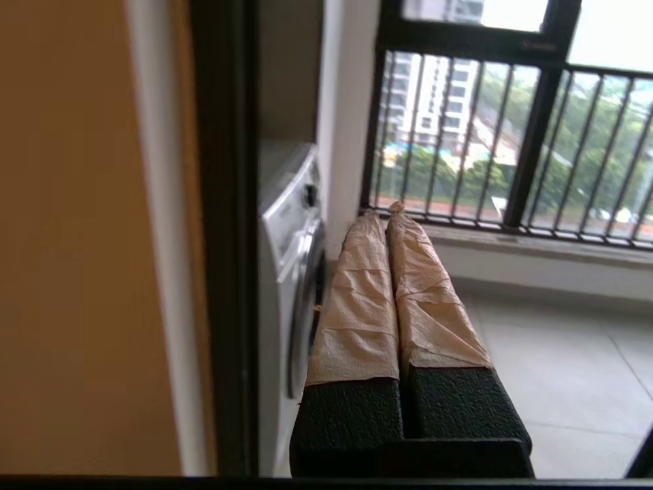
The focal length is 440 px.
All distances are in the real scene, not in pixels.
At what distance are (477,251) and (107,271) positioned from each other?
214.2 centimetres

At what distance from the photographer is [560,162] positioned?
2.159m

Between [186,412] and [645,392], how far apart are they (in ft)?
6.481

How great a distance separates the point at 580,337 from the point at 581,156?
35.13 inches

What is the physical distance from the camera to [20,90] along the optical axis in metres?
0.301

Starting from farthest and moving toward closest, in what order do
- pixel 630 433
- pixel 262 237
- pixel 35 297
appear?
pixel 630 433, pixel 262 237, pixel 35 297

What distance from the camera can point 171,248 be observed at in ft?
1.244

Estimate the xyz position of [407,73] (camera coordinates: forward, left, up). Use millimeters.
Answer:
(2028, -380, 790)

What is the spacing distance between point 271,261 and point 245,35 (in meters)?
0.525

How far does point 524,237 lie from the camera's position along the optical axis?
2279 millimetres

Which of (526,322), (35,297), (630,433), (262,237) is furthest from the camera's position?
(526,322)

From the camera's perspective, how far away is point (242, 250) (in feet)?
1.413

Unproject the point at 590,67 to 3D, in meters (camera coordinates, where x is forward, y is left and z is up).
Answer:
(1.938, -1.196, 0.806)

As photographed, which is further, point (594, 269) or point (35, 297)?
point (594, 269)

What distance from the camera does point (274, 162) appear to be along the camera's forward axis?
112.4 cm

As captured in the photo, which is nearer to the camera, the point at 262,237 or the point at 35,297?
the point at 35,297

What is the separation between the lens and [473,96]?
2044mm

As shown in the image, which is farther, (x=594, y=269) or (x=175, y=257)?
(x=594, y=269)

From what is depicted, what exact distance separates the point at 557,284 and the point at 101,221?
2.444 meters

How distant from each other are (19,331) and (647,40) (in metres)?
2.426

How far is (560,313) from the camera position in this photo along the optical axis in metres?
2.225

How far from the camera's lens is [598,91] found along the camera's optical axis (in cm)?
198.2

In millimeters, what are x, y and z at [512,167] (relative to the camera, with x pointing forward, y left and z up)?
(2193, -948, 392)
